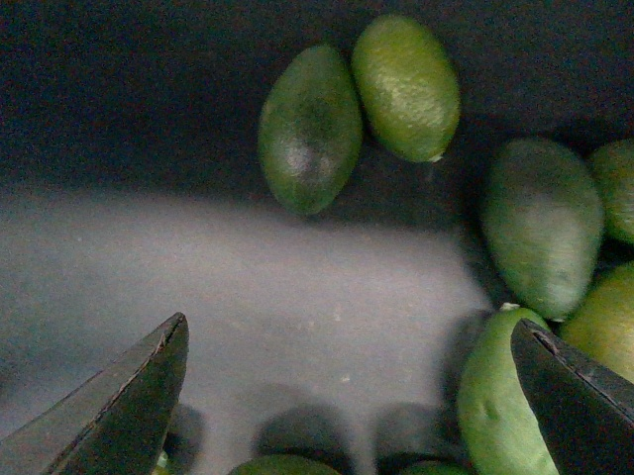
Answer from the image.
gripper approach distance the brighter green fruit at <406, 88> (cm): 14.5
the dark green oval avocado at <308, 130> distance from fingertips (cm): 13.1
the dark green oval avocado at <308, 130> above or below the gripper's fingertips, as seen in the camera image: above
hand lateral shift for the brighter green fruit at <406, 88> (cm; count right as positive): 3.9
